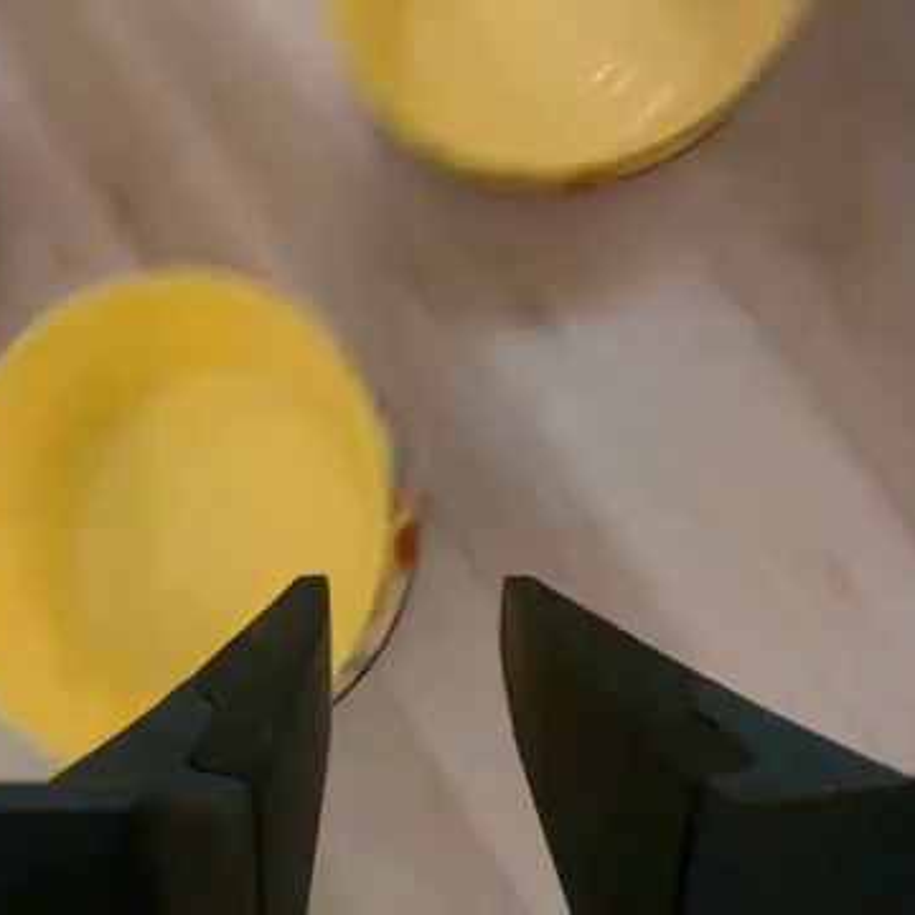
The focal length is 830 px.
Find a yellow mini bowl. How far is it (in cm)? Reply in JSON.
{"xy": [540, 90], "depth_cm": 24.0}
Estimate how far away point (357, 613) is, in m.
0.211
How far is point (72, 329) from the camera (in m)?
0.216
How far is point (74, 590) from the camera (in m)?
0.242
